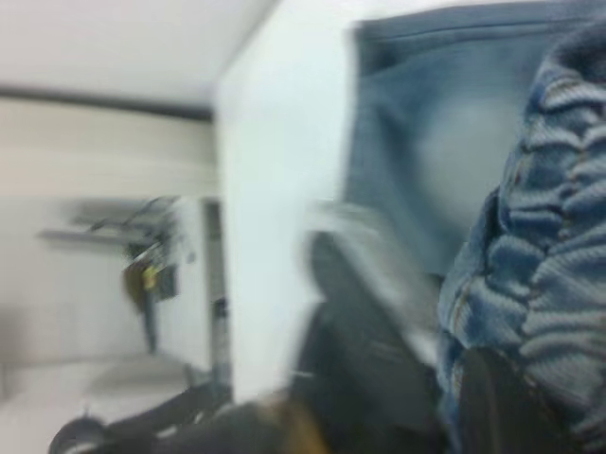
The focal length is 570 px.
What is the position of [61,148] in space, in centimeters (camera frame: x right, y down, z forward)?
(-37.7, -13.3, 92.3)

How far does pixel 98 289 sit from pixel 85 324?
191 millimetres

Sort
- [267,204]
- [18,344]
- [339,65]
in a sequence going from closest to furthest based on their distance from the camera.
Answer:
[339,65] < [267,204] < [18,344]

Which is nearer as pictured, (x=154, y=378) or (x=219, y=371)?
(x=219, y=371)

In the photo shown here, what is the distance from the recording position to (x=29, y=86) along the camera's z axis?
37.08 inches

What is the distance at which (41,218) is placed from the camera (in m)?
2.311

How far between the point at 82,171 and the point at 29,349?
87.54 inches

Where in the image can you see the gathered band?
(568, 218)

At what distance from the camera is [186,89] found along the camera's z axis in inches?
38.60

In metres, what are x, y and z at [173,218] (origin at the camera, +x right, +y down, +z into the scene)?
(-0.469, -0.052, 2.169)

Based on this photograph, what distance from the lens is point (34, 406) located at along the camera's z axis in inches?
111.13

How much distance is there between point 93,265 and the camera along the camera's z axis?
285.1 centimetres

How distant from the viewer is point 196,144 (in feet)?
3.334

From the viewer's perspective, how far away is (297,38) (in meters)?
0.626

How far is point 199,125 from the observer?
1.037m

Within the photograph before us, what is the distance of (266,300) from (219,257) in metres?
1.050

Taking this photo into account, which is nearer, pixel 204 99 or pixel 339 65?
pixel 339 65

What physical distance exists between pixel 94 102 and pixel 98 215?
138.4cm
